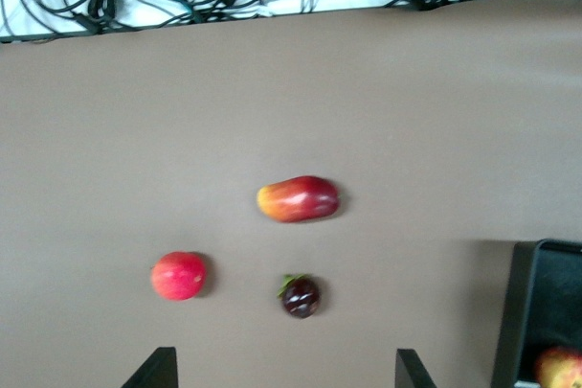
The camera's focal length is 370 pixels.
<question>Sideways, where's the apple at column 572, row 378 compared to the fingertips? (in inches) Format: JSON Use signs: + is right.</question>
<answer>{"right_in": 12.8}</answer>
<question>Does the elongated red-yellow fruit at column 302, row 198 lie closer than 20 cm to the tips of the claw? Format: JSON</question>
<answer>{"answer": false}</answer>
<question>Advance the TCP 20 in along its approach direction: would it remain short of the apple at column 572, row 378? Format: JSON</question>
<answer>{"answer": false}</answer>
